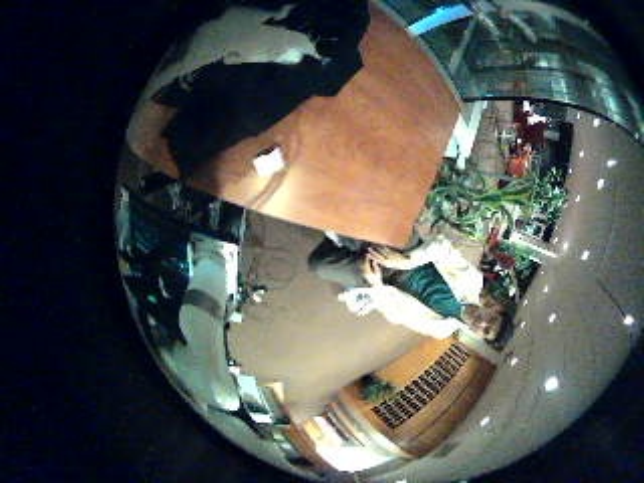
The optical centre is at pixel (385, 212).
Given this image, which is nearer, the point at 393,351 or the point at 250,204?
the point at 250,204

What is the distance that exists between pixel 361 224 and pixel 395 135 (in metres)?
0.25

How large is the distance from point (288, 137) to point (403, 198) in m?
0.33

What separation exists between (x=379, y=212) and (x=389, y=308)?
539mm

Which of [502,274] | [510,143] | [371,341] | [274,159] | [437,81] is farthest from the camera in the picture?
[502,274]

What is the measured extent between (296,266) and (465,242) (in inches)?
125.60

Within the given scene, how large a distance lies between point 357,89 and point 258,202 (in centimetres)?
30.6

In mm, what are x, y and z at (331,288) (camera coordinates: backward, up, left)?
(-1290, -723, 524)

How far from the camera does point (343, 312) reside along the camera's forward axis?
1481mm

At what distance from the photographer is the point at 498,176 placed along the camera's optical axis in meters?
1.48

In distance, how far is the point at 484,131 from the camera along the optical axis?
2.51 m

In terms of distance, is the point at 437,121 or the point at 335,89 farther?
the point at 437,121

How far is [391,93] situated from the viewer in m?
0.32

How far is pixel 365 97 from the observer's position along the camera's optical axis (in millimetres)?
285

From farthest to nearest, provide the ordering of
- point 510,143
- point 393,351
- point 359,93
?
point 510,143 > point 393,351 > point 359,93

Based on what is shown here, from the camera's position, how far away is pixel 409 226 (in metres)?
0.51

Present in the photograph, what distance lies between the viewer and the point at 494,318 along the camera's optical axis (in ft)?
1.67

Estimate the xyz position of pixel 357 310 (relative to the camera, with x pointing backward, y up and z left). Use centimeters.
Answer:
(-127.7, -94.4, 27.9)

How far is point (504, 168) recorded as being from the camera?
3666mm

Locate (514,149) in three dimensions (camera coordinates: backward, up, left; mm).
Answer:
(-3454, 1887, -3848)

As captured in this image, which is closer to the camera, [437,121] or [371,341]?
[437,121]

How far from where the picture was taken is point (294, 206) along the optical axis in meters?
0.27

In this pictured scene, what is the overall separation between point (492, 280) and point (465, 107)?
655.4cm
